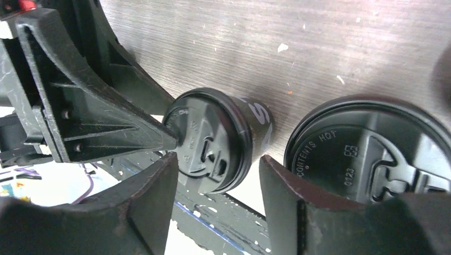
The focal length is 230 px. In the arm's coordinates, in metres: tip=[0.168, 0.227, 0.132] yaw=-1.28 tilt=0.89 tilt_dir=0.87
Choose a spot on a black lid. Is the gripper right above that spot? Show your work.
Black lid: pixel (209, 151)
Where the gripper would land: (230, 153)
Offset right in the image ≈ -0.019 m
Offset up in the image ≈ -0.001 m
Image right, in the arm's axes = (cos(yaw), sin(yaw)) = (cos(-1.28), sin(-1.28)) = (0.287, -0.958)
Image up, in the arm's axes = (-sin(yaw), cos(yaw)) = (0.958, 0.287)
Move = offset right · image right + offset up · image up = -0.019 · (0.287, -0.958) + (-0.001) · (0.958, 0.287) = (-0.006, 0.018) m
Goal = tip + move = (0.168, 0.227) + (-0.006, 0.018) = (0.162, 0.245) m
Length of the move = √((-0.006)² + 0.018²) = 0.019 m
Lined up (within 0.02 m)? 0.019 < 0.02, so yes
